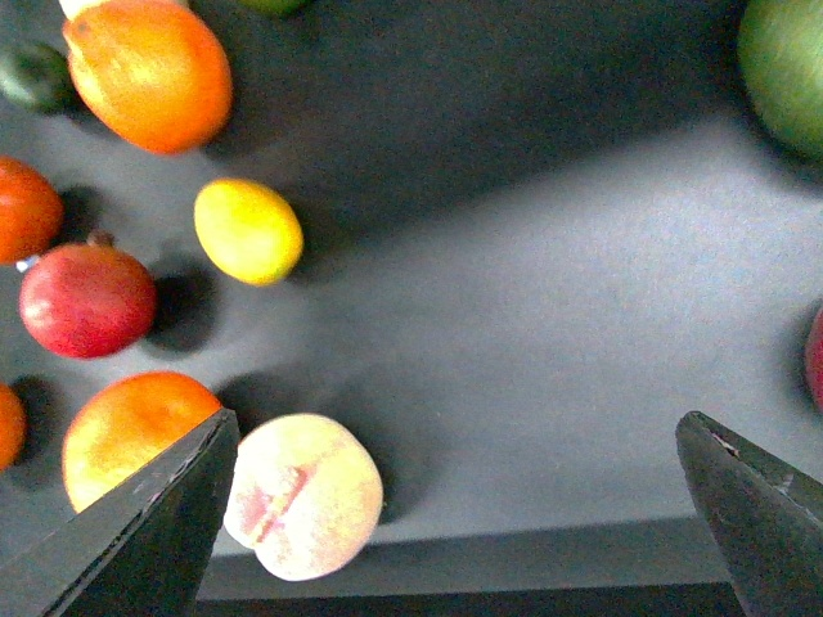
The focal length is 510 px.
(1) In the end effector's frame, what displacement reaches the pale peach located at 305,494 in cm? A rough figure will do. Say it as you would aloud.
Solution: Six centimetres to the left, thirteen centimetres down, nine centimetres forward.
(2) The red apple located at 85,300, left or right of the fingertips, and how much in cm? A rough figure will do. Say it as you would aloud.
Solution: Twenty-two centimetres to the left.
(3) How big is the sideways gap from the hand to the lemon located at 247,230, and which way in cm? A rough figure will do. Say it as you would aloud.
Solution: Ten centimetres to the left.
(4) Forward gap along the gripper's axis between gripper tips and the lemon located at 247,230 in cm? A rough figure will do. Say it as you would aloud.
Solution: Twenty-one centimetres.
(5) In the image, to point at the green fruit located at 785,58, up or down for the end effector?
Solution: Up.
(6) What is the remaining forward travel for the fingers to reach the red apple located at 85,300 in cm? A rough figure will do. Say it as you would aloud.
Solution: Twenty-one centimetres.
(7) How far left or right should I steer the arm to line up with the green fruit located at 785,58 in cm? A rough figure will do. Say it as you would aloud.
Solution: Thirteen centimetres to the right.
